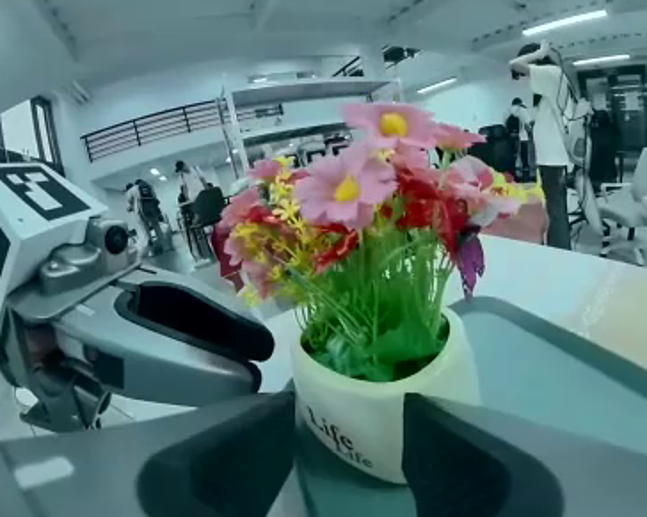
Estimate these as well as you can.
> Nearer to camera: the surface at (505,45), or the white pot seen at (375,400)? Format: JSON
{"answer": "white pot seen at (375,400)"}
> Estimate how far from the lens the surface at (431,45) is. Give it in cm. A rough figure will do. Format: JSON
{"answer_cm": 348}
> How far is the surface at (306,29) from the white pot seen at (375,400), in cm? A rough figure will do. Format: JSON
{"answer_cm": 401}
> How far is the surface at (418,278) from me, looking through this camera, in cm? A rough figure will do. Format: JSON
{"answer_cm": 12}
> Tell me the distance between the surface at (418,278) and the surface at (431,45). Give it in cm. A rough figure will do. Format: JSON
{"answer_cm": 511}
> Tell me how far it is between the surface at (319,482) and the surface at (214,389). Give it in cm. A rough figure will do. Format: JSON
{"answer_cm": 11}
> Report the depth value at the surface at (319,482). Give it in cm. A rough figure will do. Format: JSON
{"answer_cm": 14}
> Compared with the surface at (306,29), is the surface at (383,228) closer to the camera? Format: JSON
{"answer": true}
